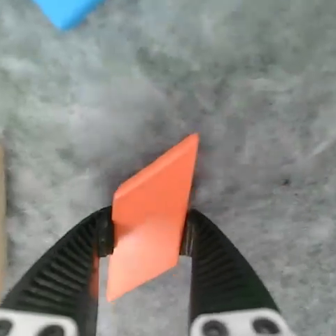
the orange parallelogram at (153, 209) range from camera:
11.0 cm
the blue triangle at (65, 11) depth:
8.4 cm
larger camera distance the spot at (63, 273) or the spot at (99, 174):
The spot at (99, 174)
